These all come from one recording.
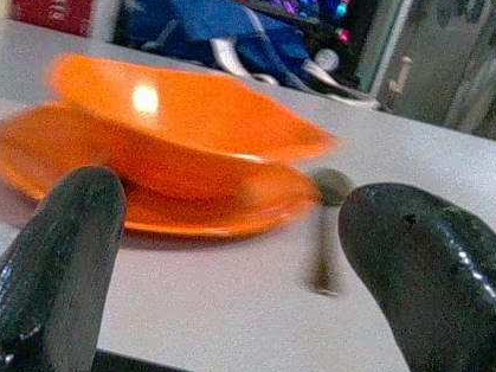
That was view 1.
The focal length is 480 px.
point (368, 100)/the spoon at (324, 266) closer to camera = the spoon at (324, 266)
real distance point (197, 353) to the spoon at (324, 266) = 12 cm
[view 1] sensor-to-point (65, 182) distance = 9 cm
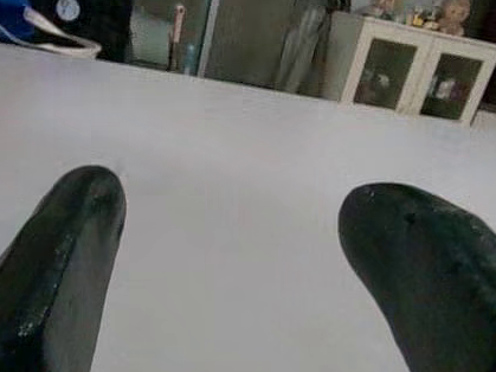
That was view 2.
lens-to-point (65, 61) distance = 70 cm
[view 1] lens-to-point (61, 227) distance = 7 cm
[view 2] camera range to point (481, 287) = 7 cm
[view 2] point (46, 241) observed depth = 7 cm
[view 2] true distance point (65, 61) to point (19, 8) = 26 cm
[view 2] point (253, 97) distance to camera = 76 cm
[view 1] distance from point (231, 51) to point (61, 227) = 90 cm
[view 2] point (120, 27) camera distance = 121 cm
